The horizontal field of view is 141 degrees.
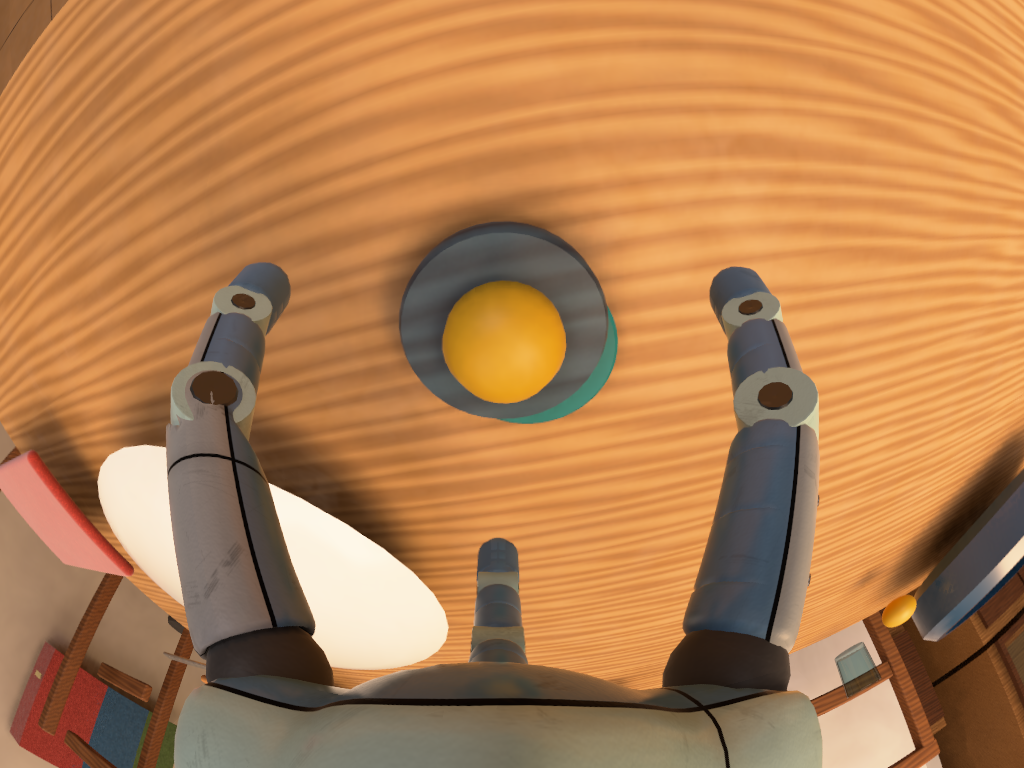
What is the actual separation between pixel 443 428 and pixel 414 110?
170mm

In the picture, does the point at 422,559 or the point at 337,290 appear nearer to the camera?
the point at 337,290

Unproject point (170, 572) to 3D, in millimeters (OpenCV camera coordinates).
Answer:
(-279, 154, 235)

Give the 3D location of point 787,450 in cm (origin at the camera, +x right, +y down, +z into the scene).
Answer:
(4.6, 1.1, 5.9)

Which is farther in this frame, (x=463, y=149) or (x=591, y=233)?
(x=591, y=233)

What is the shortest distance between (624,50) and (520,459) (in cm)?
23.0

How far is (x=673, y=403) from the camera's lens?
235 mm

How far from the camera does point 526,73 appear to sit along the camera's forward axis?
5.62 inches

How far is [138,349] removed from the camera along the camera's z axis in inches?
8.01

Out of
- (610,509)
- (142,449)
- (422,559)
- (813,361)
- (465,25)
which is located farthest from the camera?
(422,559)

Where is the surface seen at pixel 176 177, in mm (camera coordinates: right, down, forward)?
(-178, -110, 151)

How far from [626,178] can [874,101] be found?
0.558 ft

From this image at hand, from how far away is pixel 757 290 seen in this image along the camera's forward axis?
0.315ft

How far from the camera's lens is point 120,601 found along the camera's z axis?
1400mm

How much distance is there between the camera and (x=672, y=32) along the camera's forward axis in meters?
0.129

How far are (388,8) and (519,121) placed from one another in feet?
0.267

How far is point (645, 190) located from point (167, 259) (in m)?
0.260

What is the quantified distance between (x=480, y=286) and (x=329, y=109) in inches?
4.32

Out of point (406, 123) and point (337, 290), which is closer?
point (406, 123)

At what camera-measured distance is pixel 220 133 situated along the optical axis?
0.144m

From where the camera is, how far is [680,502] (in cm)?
28.4

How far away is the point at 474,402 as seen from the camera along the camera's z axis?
0.201m

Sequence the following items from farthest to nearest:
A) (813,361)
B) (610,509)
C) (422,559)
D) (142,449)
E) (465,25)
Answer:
1. (422,559)
2. (610,509)
3. (813,361)
4. (142,449)
5. (465,25)
